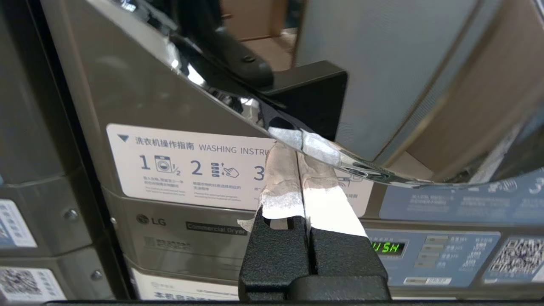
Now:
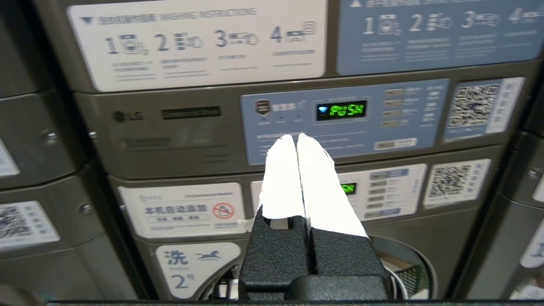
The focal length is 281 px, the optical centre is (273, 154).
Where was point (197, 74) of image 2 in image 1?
[228, 198]
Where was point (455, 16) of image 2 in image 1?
[521, 182]
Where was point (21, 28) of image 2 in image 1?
[59, 117]
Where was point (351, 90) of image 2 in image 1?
[390, 232]
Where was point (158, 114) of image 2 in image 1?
[182, 224]
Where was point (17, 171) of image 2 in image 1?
[35, 245]
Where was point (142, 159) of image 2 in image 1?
[159, 255]
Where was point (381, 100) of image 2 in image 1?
[421, 244]
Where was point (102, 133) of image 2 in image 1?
[124, 226]
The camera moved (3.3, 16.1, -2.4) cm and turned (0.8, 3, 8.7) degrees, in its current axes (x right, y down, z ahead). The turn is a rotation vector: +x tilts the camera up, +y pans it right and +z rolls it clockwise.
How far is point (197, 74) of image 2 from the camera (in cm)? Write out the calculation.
Match in image 1: (228, 198)
Lens distortion: small
With the camera's turn undone = (228, 198) rotated by (-0.8, -3, -8.7) degrees = (220, 210)
Disparity in y = 210 - 74 = 136 px
Pixels from centre = 210 - 154 = 56 px
Depth = (focal length * move down - pixels from centre * move ahead) / disparity = (281 * 16.1 - 56 * (-2.4)) / 136 = (4524.1 - (-134.4)) / 136 = 4658.5 / 136 = 34.3 cm
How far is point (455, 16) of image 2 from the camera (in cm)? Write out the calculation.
Match in image 1: (521, 182)
Lens distortion: small
With the camera's turn undone = (521, 182) rotated by (-0.8, -3, -8.7) degrees = (498, 149)
Disparity in y = 149 - 16 = 133 px
Pixels from centre = 149 - 154 = -5 px
Depth = (focal length * move down - pixels from centre * move ahead) / disparity = (281 * 16.1 - (-5) * (-2.4)) / 133 = (4524.1 - 12) / 133 = 4512.1 / 133 = 33.9 cm
